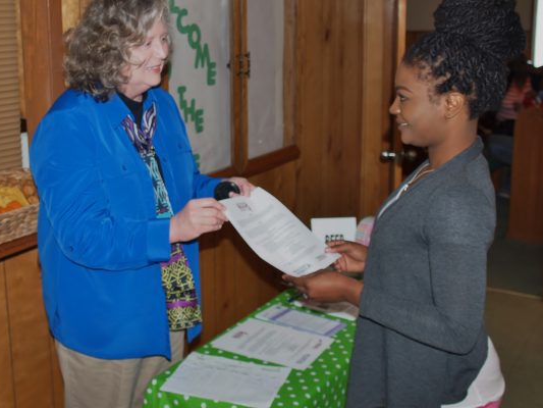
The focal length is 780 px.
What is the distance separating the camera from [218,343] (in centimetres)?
214

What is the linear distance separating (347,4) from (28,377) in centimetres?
238

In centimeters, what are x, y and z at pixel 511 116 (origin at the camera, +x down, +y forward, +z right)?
(-72, 644, 198)

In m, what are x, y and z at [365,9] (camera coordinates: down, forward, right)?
(-0.97, 3.91, 0.47)

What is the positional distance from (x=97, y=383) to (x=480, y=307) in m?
1.09

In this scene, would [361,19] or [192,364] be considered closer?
[192,364]

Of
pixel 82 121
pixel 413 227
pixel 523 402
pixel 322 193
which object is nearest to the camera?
pixel 413 227

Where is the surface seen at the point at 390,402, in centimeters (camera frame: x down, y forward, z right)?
(40, 157, 24)

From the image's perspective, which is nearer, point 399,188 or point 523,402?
point 399,188

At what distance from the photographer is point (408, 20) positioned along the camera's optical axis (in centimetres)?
646

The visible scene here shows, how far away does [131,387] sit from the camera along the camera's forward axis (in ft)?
6.89

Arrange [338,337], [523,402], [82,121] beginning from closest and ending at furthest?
1. [82,121]
2. [338,337]
3. [523,402]

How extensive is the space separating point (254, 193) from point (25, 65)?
0.83m

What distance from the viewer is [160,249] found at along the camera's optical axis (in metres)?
1.86

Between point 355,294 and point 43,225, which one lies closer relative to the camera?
point 355,294

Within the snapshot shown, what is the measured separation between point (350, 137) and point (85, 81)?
2.29m

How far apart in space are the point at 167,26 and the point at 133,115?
0.80 ft

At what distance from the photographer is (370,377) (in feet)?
5.28

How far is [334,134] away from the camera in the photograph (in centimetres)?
392

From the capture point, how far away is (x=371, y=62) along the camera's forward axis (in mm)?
3968

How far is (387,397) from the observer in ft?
5.17

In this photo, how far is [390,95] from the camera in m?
3.92

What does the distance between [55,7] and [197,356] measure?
1072 millimetres
